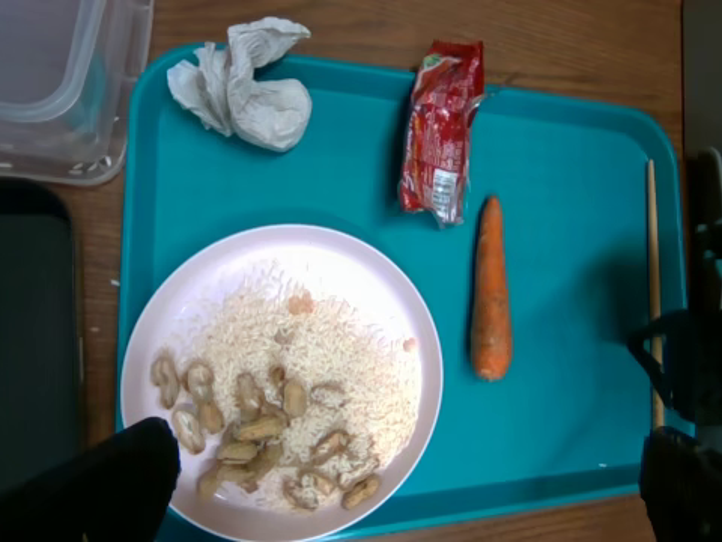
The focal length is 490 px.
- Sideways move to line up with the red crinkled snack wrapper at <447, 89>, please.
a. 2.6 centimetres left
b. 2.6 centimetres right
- b
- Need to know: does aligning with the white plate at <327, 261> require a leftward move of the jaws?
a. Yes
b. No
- a
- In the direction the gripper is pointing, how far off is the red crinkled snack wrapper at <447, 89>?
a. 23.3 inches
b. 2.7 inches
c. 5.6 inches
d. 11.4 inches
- d
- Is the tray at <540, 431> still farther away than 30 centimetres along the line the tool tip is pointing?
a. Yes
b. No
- b
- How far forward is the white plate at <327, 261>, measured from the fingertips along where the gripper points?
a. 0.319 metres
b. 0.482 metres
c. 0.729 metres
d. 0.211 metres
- d
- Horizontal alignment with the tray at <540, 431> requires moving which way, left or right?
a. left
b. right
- b
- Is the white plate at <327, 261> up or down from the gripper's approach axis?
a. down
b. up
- a
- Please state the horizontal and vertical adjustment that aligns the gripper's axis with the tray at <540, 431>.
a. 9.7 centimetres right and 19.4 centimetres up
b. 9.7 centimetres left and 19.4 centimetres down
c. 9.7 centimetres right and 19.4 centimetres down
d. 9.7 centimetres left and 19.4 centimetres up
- c
